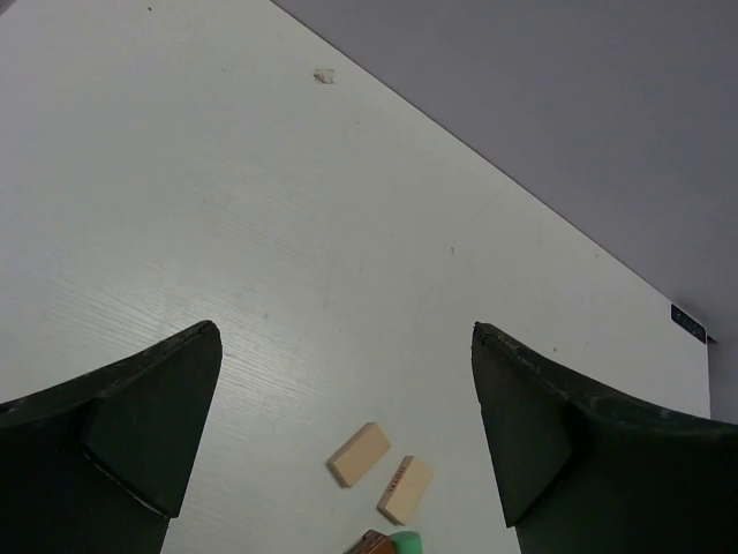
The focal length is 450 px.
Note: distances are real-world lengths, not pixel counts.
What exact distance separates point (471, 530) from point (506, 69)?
0.522m

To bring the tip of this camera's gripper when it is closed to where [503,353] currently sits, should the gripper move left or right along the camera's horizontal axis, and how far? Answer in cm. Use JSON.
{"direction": "right", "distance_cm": 4.2}

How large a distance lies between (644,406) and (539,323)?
575mm

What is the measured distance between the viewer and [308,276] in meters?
0.471

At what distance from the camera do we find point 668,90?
494 millimetres

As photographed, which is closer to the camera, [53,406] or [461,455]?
[53,406]

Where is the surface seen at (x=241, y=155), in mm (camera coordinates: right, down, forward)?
(-123, -131, 470)

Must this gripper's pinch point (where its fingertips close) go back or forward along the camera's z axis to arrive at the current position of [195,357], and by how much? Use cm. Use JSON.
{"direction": "back", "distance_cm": 2.3}

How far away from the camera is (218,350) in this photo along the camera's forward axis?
0.479ft

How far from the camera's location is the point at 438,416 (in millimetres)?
503

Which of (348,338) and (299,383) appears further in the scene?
(348,338)

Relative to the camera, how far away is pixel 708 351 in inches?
33.75

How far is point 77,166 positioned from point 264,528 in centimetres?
35.3

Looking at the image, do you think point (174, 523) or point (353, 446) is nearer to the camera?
point (174, 523)

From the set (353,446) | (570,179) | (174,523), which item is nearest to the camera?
(174,523)

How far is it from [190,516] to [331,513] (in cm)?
12.6

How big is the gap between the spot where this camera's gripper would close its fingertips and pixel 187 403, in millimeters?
52

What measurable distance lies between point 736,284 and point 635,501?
2.887 ft

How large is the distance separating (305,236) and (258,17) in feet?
0.890

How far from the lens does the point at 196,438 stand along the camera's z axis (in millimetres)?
129

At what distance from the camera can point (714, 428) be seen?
0.061 meters

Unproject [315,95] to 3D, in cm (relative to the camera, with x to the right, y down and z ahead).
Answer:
(-5.3, -22.1, 53.6)

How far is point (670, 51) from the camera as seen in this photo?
1.505 ft

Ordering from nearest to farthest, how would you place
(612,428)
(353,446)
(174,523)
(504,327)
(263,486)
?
(612,428) < (174,523) < (263,486) < (353,446) < (504,327)

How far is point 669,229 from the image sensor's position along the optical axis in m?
0.669

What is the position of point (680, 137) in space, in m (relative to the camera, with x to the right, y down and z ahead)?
(0.385, -0.172, 0.537)

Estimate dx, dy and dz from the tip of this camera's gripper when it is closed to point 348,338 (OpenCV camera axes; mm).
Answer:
(-7, 43, 325)
